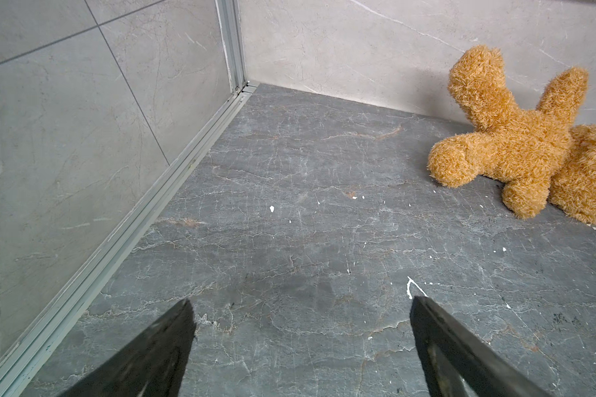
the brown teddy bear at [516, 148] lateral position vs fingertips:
325 mm to the right.
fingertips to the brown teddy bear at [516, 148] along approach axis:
268 mm.
